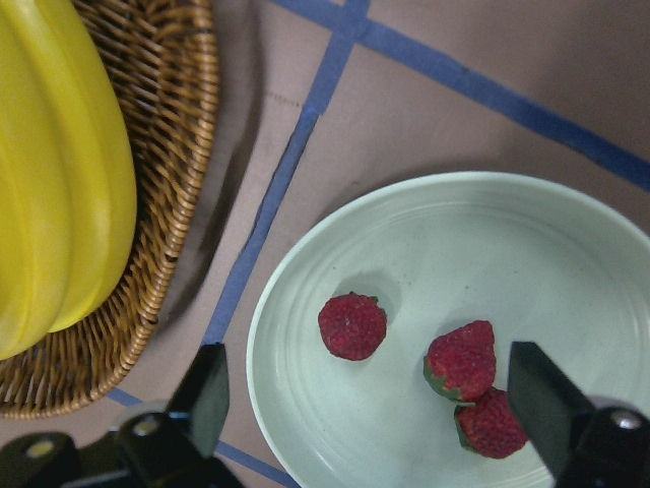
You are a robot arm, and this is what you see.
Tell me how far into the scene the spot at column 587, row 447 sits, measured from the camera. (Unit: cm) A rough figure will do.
approx. 9 centimetres
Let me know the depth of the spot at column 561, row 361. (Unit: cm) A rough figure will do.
approx. 22 centimetres
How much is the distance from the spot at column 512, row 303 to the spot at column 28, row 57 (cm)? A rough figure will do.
approx. 21 centimetres
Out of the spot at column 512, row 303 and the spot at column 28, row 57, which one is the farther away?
the spot at column 512, row 303
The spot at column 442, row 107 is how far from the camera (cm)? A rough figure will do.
approx. 20 centimetres
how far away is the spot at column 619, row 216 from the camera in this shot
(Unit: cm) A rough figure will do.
approx. 18 centimetres
